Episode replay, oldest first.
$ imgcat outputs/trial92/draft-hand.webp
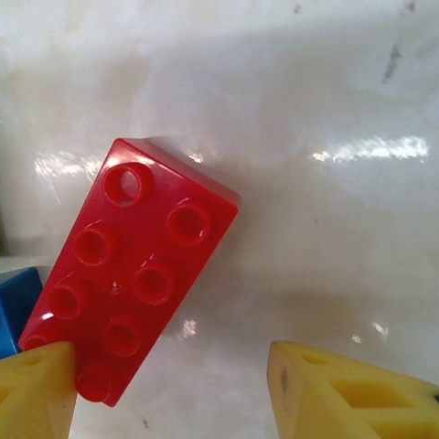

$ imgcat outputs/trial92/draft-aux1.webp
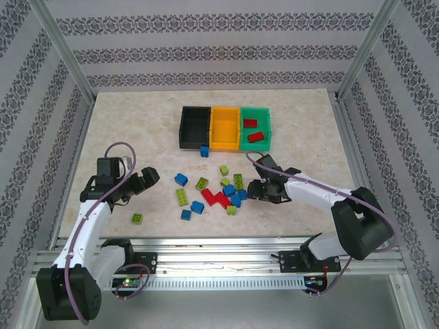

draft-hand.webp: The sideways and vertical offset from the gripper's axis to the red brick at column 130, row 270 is 10 millimetres left and 25 millimetres up.
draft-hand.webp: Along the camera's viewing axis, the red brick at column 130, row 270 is 86 millimetres out.
